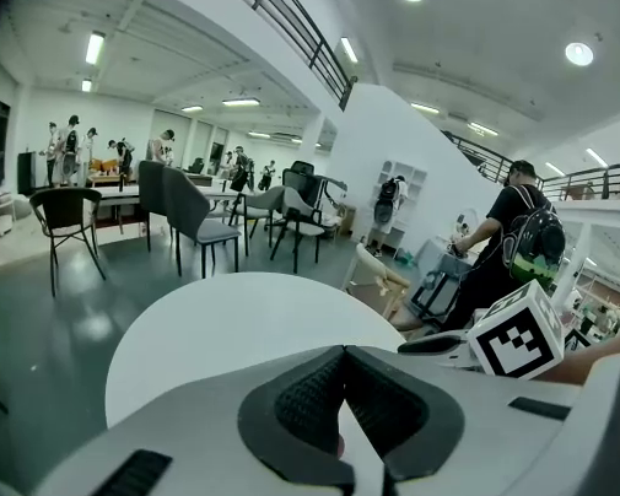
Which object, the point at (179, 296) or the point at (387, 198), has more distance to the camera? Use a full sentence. Between the point at (179, 296) and the point at (387, 198), the one lying at greater depth is the point at (387, 198).
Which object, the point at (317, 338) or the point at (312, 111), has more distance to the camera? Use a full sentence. Between the point at (317, 338) and the point at (312, 111), the one lying at greater depth is the point at (312, 111).
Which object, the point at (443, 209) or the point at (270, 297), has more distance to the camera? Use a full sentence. Between the point at (443, 209) and the point at (270, 297), the one lying at greater depth is the point at (443, 209).
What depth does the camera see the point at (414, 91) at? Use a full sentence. The point at (414, 91) sits 543 centimetres from the camera.
